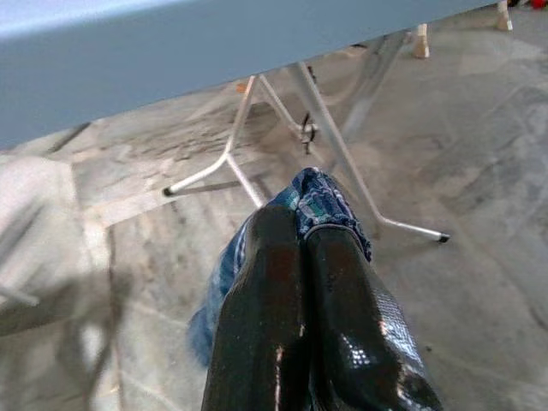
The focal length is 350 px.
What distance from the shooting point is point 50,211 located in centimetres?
104.5

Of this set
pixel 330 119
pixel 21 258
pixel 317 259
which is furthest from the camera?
pixel 21 258

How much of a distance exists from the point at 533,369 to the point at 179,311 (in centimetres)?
79.7

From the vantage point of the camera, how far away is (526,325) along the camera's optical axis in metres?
0.80

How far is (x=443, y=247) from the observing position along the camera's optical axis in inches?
35.90

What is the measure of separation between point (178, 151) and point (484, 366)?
105.3 centimetres

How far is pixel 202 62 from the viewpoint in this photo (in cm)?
14.2

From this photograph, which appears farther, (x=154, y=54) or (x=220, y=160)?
(x=220, y=160)

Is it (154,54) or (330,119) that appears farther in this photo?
(330,119)

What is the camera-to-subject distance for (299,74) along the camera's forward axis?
17.27 inches

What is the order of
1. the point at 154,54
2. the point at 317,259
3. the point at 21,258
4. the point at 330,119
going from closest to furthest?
the point at 317,259 < the point at 154,54 < the point at 330,119 < the point at 21,258

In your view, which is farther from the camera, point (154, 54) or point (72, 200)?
point (72, 200)

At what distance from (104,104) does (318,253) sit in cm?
11.1

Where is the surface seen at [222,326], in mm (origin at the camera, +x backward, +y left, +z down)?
(-63, 10, 22)

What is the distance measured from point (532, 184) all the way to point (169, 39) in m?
1.21

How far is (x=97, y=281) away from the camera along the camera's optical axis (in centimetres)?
88.8

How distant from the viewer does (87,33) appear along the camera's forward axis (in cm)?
11.6

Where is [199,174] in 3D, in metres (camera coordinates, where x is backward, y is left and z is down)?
(-1.001, 0.225, -0.091)

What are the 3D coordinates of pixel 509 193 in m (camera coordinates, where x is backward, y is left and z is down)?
(-1.019, -0.680, -0.035)

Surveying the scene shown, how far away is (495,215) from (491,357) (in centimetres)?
39.4

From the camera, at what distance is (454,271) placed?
870 millimetres

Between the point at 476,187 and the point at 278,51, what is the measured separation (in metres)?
1.06

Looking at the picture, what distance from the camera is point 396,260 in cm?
89.2
